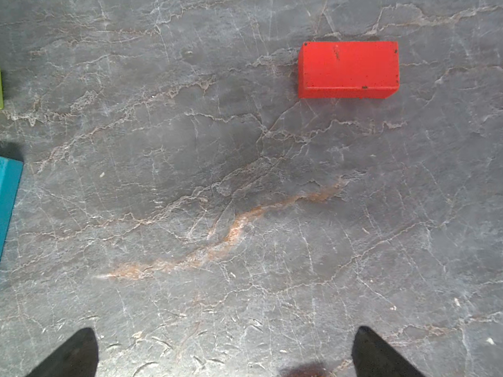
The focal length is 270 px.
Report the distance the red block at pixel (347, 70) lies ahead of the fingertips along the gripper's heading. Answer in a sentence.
In the gripper's forward direction, the gap from the tips to the red block at pixel (347, 70) measures 129 mm.
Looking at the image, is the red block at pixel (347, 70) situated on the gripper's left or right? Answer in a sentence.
With respect to the fingers, the red block at pixel (347, 70) is located on the right.
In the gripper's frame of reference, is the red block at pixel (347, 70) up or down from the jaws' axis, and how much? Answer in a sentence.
The gripper's vertical error to the red block at pixel (347, 70), expressed in its own frame, is 76 mm up.
